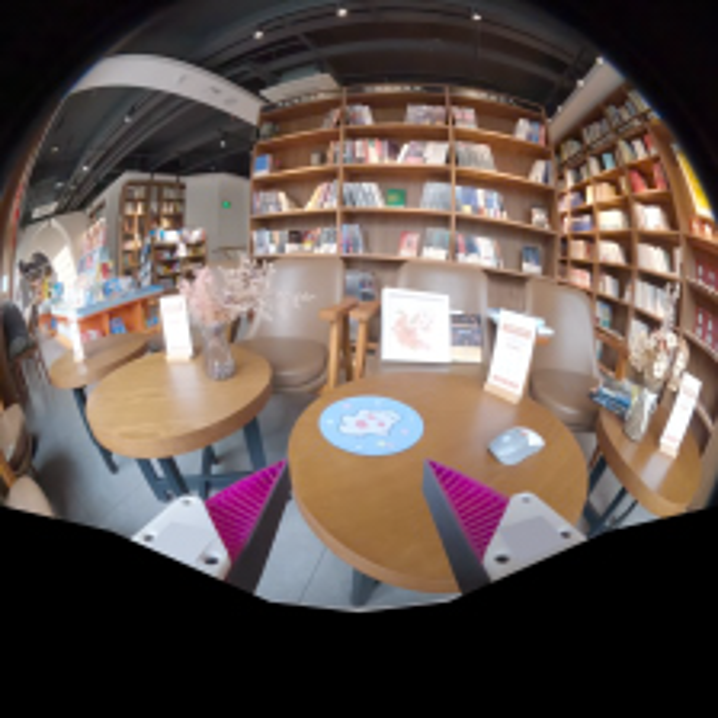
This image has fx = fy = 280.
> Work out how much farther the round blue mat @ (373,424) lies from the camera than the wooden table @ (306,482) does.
153 millimeters
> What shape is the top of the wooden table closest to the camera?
Round
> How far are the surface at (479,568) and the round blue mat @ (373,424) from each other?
488 millimeters
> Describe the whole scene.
The view is a wide, curved look at what seems to be a bookstore or café, with tall wooden shelves full of books along the walls and a dark ceiling with small lights. Several wooden tables stand on a grey floor with padded chairs nearby, holding things such as standing cards, dried flowers in vases, a computer mouse and a light blue mat. Two gripper jaws with magenta ridged pads are visible in the foreground.
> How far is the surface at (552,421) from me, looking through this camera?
536 millimeters
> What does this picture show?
It shows a seating area with wooden tables and chairs in front of tall bookshelves, with two gripper jaws reaching in from the bottom.
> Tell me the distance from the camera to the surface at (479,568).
60 millimeters
